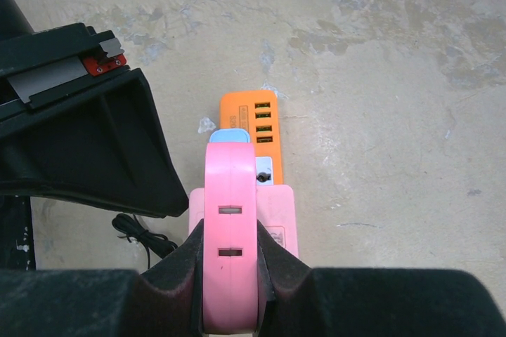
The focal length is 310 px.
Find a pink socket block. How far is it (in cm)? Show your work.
Location: (230, 249)
Edges: (204, 238), (256, 238)
Size in the image = 256 − 204 = 52 px
Real size ≈ 1.6 cm
Distance = focal length × real size ÷ size in the image = 310 × 1.6 ÷ 52 = 9.5 cm
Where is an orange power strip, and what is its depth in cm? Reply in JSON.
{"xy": [248, 111], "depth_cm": 25.3}
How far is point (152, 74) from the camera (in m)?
0.315
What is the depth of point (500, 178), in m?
0.248
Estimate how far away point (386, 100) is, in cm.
28.0
